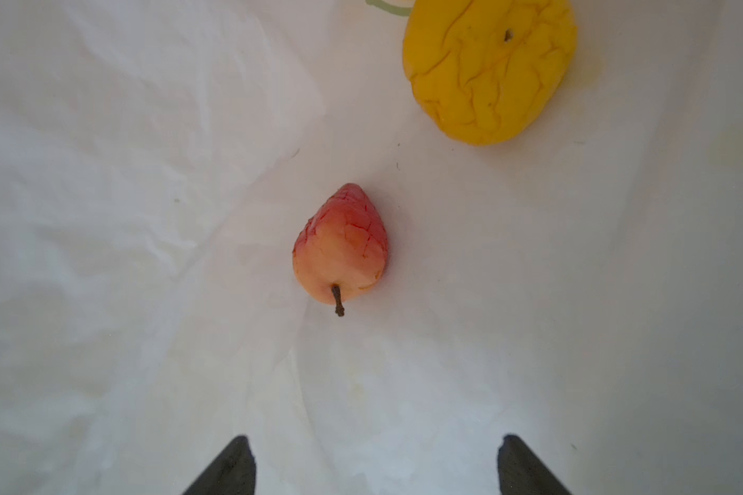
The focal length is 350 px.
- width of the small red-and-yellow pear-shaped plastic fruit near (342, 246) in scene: 2.2 inches
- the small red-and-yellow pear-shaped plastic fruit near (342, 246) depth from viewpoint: 7.2 inches
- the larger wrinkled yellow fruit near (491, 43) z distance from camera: 5.2 inches
